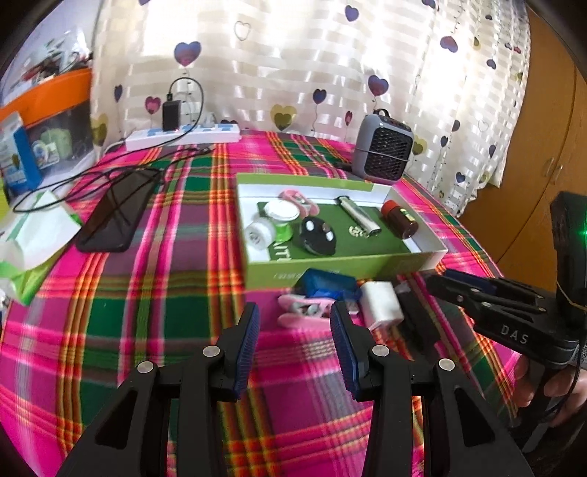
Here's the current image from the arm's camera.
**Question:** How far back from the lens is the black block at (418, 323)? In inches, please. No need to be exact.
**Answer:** 7 inches

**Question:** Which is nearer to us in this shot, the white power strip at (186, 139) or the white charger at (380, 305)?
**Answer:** the white charger

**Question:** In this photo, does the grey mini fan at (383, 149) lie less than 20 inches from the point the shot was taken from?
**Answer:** yes

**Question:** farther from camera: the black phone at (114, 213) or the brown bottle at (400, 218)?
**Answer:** the brown bottle

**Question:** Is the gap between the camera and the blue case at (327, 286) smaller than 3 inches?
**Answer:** no

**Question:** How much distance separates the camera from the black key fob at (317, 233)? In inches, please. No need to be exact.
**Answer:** 9 inches

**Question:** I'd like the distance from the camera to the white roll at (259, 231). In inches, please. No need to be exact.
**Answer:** 8 inches

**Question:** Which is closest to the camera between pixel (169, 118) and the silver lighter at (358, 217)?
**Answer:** the silver lighter at (358, 217)

